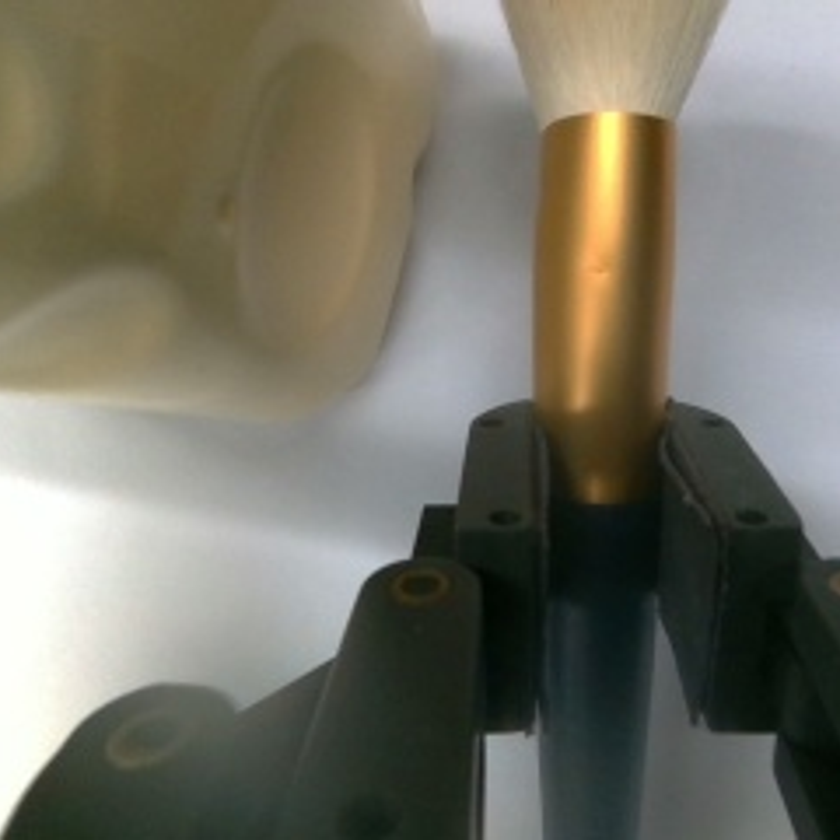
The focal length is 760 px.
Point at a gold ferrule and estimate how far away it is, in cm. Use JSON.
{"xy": [593, 372], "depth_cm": 8.2}
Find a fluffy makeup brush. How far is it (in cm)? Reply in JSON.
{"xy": [607, 50], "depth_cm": 8.5}
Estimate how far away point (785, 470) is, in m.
0.135
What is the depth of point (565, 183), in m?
0.090
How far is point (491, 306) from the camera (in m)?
0.142
